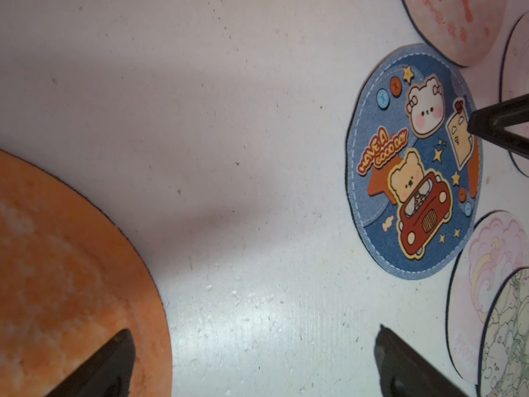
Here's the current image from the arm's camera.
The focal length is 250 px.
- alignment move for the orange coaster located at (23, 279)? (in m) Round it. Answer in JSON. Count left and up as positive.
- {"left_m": 0.09, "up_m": 0.02}
